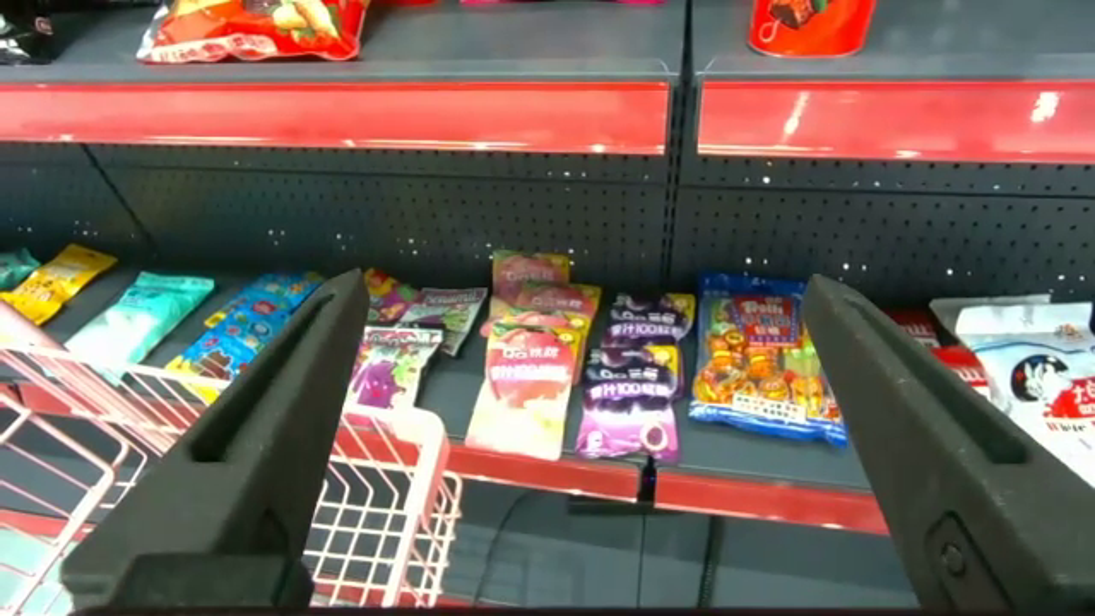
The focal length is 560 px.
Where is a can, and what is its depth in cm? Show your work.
Location: (799, 28)
Edge pixels: (750, 28), (868, 28)
Size in the image = 868 - 750 = 118 px
Physical size: about 6.3 cm
Distance = focal length * physical size / size in the image = 560 * 6.3 / 118 = 29.9 cm
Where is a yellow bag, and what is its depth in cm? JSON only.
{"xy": [62, 276], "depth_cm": 89.7}
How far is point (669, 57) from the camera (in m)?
0.34
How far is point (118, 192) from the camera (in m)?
0.85
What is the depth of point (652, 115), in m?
0.32
